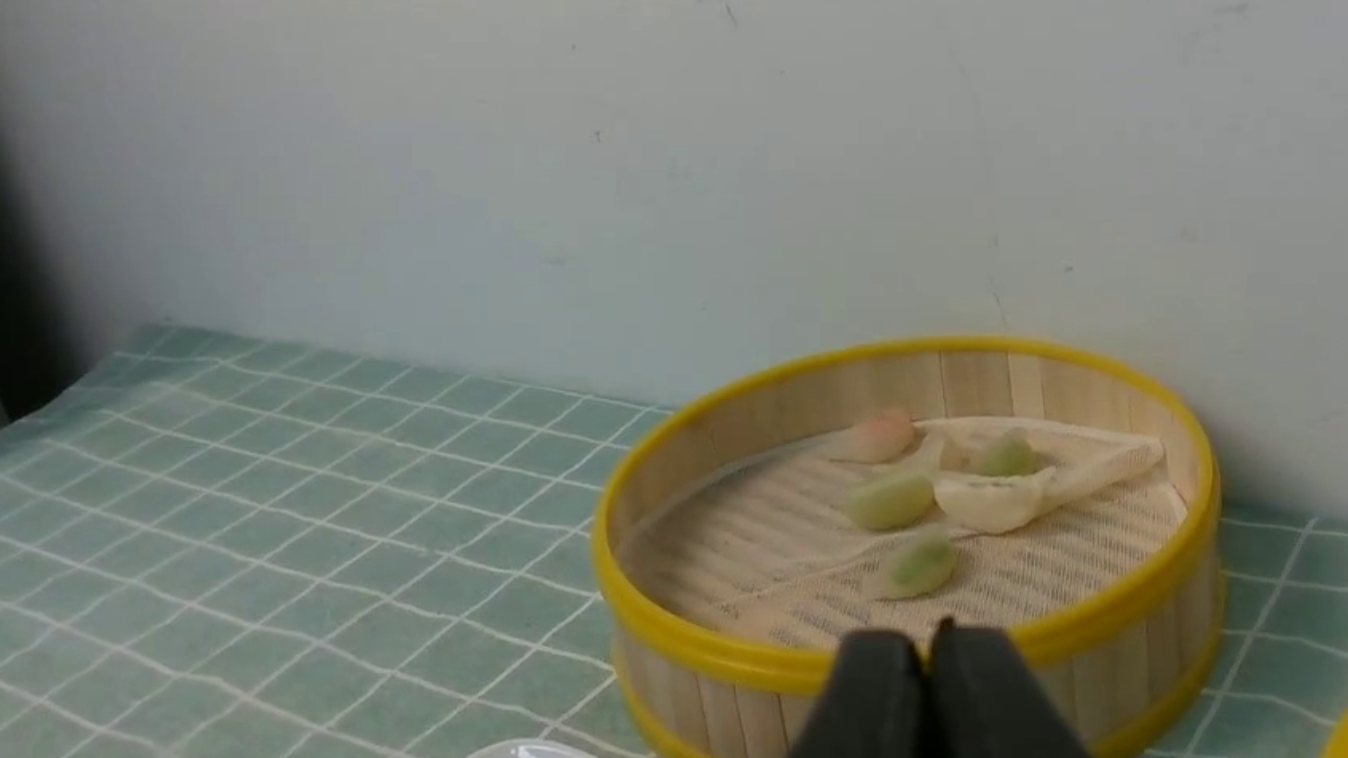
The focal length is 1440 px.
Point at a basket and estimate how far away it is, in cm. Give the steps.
Position in the image: (728, 672)
Endpoints: (606, 596), (1214, 531)
Size in the image = √((1214 − 606)² + (596 − 531)²) = 611 px
Actual size ≈ 23.7 cm
Depth = focal length × actual size ÷ size in the image = 1440 × 23.7 ÷ 611 = 55.9 cm
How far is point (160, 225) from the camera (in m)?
1.09
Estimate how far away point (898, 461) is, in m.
0.68
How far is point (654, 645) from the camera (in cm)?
54.2
